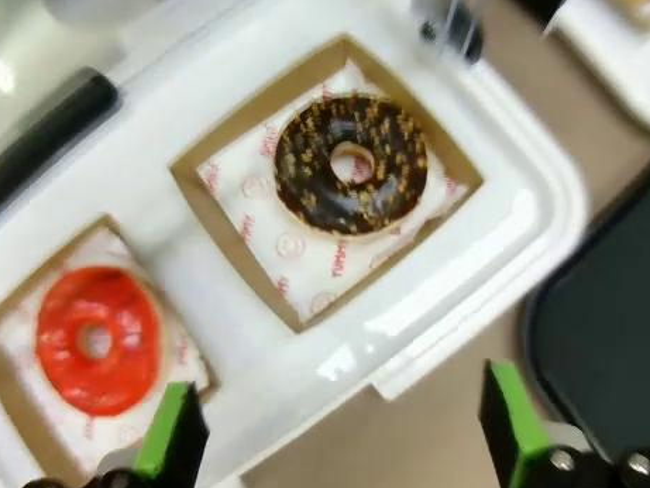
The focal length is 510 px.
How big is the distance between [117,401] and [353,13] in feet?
1.009

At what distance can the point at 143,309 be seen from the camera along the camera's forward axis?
28.7 centimetres

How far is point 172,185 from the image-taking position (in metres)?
0.331

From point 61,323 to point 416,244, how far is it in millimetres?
226

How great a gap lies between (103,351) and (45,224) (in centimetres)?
11.1

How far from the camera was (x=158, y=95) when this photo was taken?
0.344 meters

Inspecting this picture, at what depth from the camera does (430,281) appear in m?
0.310

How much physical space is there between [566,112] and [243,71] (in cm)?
23.2

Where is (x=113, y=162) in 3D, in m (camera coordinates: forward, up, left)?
(0.337, 0.058, 0.150)

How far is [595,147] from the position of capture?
1.065 ft

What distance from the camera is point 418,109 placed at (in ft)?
1.004

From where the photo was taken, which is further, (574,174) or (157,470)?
(574,174)

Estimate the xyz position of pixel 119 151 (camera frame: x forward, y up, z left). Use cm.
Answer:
(33.8, 6.6, 14.6)

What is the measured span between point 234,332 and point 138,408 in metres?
0.083

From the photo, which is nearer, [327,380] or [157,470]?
[157,470]

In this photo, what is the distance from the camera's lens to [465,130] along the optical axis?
12.78 inches

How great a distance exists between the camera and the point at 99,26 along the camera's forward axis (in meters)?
0.329

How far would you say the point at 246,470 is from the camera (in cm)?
28.5

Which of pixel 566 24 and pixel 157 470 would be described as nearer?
pixel 157 470

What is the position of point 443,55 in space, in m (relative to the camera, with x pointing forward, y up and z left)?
(0.311, 0.122, -0.078)

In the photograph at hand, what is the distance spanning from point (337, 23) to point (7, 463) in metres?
0.405
